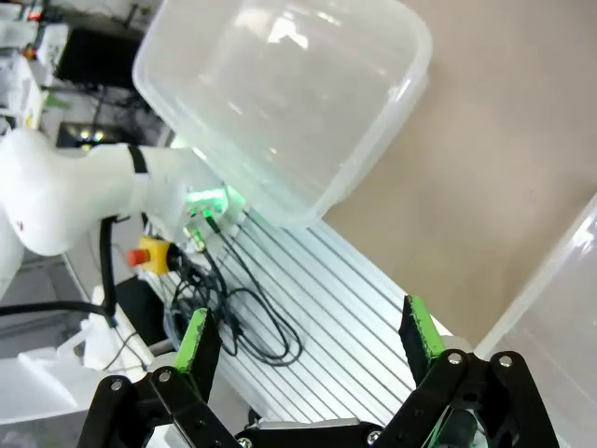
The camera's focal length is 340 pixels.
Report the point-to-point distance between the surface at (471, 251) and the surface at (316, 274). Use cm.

29.6cm.

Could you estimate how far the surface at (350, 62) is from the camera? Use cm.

34.7cm.

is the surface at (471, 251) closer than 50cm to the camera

Yes.

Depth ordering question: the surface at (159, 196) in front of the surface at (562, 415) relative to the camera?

No.

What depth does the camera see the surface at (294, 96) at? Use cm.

38.7cm.

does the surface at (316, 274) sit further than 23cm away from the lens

Yes.

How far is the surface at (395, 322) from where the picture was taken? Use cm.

48.6cm.

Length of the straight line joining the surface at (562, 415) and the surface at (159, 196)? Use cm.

64.3cm.

